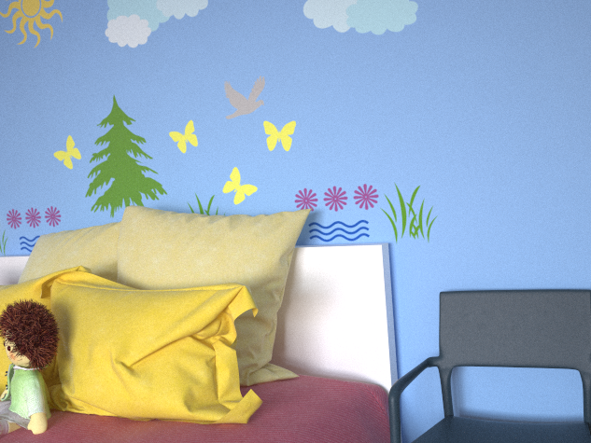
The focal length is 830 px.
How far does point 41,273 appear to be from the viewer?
8.38 ft

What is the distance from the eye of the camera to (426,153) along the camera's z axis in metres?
2.32

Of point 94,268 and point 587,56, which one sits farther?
point 94,268

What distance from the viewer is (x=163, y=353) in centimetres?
197

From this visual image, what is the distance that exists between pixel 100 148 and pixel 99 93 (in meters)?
0.18

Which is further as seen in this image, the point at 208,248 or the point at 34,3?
the point at 34,3

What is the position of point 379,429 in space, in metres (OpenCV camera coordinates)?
(0.23, 0.56, 2.20)

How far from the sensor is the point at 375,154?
239 cm

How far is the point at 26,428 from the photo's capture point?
1.94m

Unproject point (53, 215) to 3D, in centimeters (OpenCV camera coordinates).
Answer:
(-87, -2, 297)

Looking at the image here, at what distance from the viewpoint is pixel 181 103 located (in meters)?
2.67

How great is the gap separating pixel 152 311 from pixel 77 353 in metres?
0.23

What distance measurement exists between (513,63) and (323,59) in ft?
1.79

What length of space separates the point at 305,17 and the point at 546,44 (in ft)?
2.27

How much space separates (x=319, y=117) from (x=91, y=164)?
884 mm

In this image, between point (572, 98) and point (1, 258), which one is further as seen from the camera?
point (1, 258)

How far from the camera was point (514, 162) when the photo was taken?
2.22 meters

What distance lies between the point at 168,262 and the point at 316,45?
0.76m

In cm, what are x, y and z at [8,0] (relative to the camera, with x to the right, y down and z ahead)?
(-102, -78, 296)

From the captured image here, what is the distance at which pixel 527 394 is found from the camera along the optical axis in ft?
7.41

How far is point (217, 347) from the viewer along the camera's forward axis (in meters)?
2.00

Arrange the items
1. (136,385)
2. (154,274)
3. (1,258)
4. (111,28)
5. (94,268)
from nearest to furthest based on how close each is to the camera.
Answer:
(136,385) → (154,274) → (94,268) → (111,28) → (1,258)

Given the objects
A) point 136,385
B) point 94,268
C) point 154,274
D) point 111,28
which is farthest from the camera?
point 111,28
